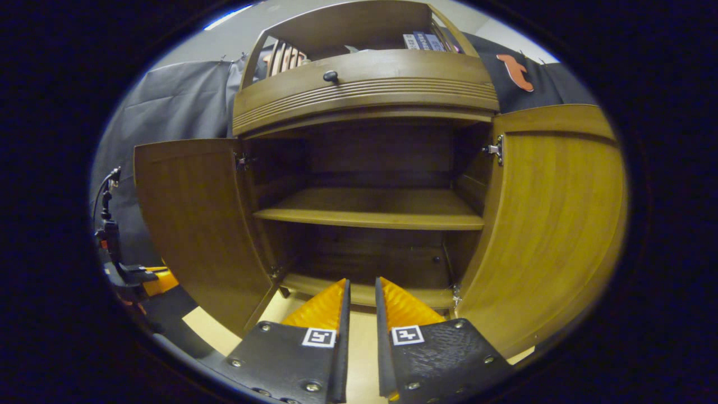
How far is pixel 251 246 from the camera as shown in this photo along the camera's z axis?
16.60 inches

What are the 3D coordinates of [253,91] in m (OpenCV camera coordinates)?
(-0.260, -0.317, 0.297)

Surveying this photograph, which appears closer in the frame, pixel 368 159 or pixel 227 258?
pixel 227 258

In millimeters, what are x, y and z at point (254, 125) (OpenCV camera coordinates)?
(-239, -208, 324)

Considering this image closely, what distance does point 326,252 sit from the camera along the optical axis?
0.749 metres

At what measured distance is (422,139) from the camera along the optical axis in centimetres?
57.4

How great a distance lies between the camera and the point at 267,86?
28.6 cm

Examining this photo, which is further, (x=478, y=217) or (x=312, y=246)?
(x=312, y=246)

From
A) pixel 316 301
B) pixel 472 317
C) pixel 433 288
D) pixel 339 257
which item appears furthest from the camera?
pixel 339 257

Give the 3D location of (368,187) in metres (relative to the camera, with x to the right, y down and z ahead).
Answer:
(0.032, -0.079, 0.656)

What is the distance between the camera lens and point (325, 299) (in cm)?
10.7

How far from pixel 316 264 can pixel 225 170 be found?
19.76 inches

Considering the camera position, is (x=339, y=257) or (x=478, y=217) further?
(x=339, y=257)

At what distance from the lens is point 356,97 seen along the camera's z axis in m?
0.265

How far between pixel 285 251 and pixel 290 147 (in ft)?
1.370

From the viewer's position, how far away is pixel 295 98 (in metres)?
0.287

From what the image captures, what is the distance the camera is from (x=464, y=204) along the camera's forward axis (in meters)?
0.429

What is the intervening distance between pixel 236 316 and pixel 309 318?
17.65 inches

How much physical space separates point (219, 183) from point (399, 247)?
0.732 meters

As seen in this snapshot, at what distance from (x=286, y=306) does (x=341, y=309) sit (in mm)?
597

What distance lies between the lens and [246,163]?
397 millimetres

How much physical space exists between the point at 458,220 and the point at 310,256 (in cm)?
59.2

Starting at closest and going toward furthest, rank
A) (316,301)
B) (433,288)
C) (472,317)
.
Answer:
1. (316,301)
2. (472,317)
3. (433,288)
